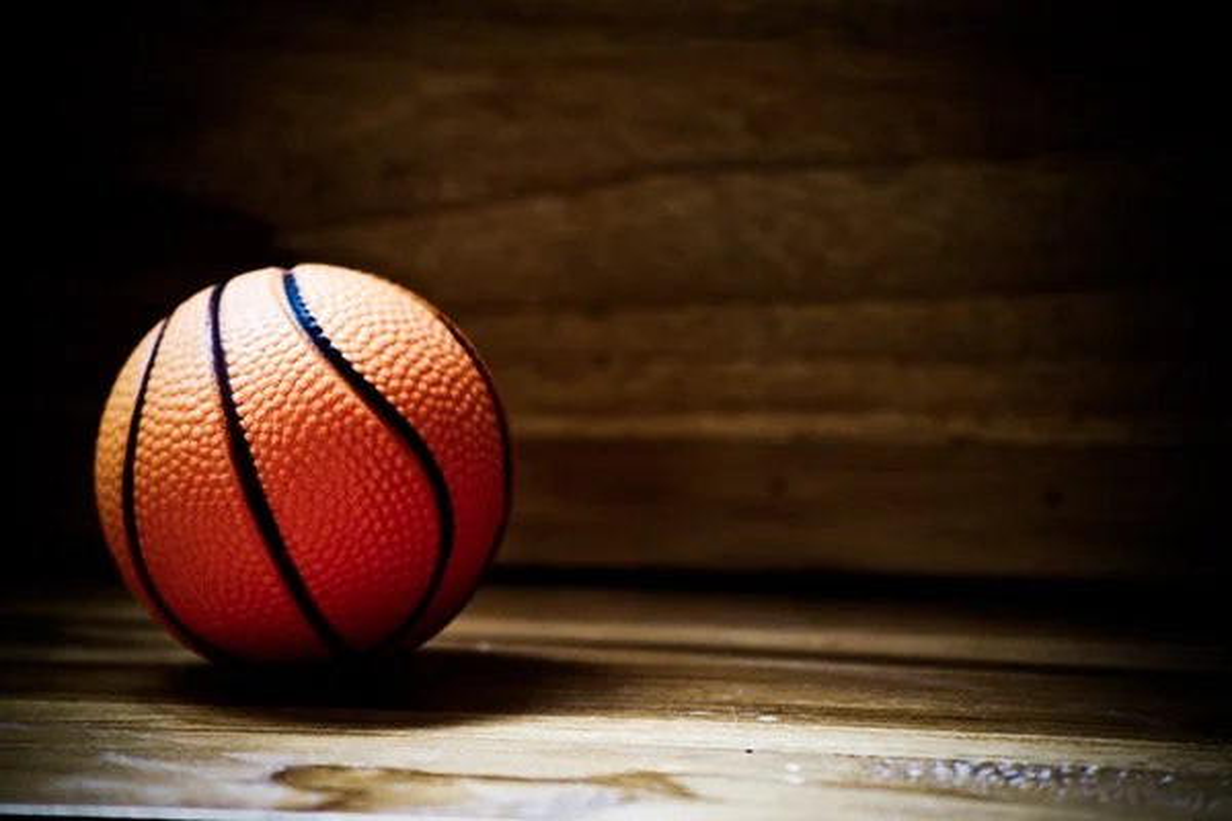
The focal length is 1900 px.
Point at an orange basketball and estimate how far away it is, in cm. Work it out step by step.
Position in the image: (304, 466)
Edges: (99, 495), (506, 438)
Size in the image = √((506 − 99)² + (495 − 438)²) = 411 px
Real size ≈ 6.9 cm
Distance = focal length × real size / size in the image = 1900 × 6.9 / 411 = 31.9 cm
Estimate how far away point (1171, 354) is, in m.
0.44
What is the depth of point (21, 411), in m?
0.47
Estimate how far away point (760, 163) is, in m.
0.45
